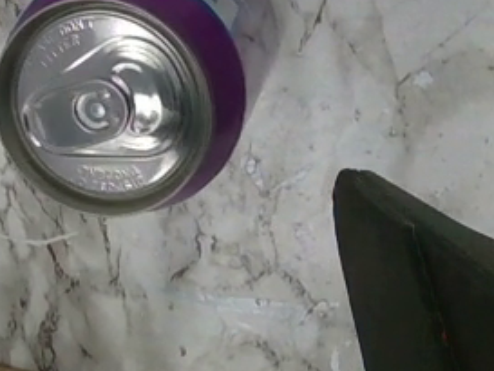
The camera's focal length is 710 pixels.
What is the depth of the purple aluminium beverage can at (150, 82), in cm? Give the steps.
Actual size ≈ 5.9 cm
Endpoints: (16, 23), (243, 123)
Size in the image = √((243 - 16)² + (123 - 23)²) = 248 px
Depth = focal length × actual size / size in the image = 710 × 5.9 / 248 = 16.9 cm
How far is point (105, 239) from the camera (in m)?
0.307
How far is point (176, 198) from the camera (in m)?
0.176
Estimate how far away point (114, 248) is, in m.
0.307
